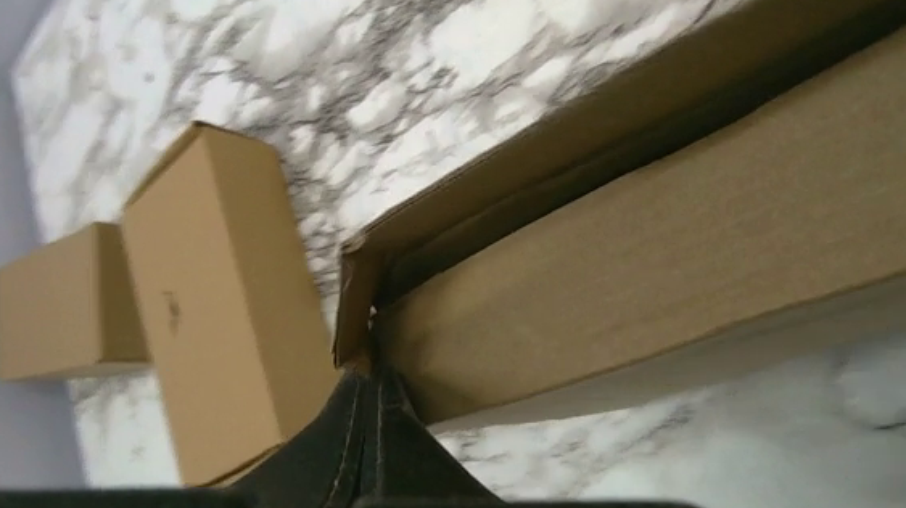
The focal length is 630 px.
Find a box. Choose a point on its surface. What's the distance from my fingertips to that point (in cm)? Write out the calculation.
Where the fingertips would meet: at (374, 381), depth ≈ 14.9 cm
Box: at (66, 322), depth ≈ 42.8 cm
Ahead = object depth − fingertip depth = 42.8 − 14.9 = 27.9 cm
Right of the fingertips ≈ -22.2 cm
Down from the fingertips ≈ -0.5 cm
Distance = √(ahead² + right² + down²) = √(27.9² + (-22.2)² + (-0.5)²) = 35.7 cm
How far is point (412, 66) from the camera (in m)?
0.313
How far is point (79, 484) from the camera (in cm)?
52.6
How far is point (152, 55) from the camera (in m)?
0.468
